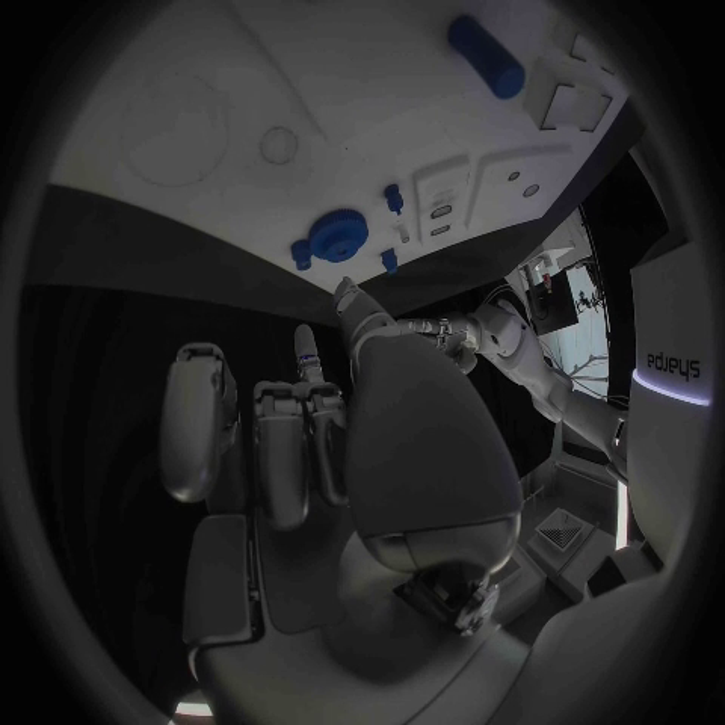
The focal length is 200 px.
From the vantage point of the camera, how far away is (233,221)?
0.423 feet

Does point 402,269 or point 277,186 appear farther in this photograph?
point 402,269

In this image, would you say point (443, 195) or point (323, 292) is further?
point (323, 292)

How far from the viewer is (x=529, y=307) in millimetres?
1262

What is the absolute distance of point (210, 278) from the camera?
18.4cm

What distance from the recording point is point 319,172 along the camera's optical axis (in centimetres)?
11.6

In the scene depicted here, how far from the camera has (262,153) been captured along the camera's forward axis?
0.289 ft

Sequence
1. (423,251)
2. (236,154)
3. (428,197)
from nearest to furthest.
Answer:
(236,154), (428,197), (423,251)

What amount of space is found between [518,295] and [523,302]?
59 millimetres

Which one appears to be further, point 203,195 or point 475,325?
point 475,325

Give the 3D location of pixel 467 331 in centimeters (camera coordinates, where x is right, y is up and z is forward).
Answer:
(21.1, 4.6, 35.2)

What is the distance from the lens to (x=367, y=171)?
12.7 centimetres

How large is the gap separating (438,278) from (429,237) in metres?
0.22

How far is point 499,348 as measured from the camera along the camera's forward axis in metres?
0.34

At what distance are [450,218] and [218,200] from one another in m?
0.24

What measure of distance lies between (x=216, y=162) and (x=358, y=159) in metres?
0.09

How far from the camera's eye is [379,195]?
0.519ft

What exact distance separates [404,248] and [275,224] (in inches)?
7.11

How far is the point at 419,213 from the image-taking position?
0.619ft

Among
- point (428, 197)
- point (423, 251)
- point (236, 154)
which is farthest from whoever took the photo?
point (423, 251)

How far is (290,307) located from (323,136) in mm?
273

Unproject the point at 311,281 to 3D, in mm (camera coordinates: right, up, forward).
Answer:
(-64, 93, 282)

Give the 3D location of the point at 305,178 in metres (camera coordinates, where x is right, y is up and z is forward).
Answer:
(-0.035, 0.102, 0.118)
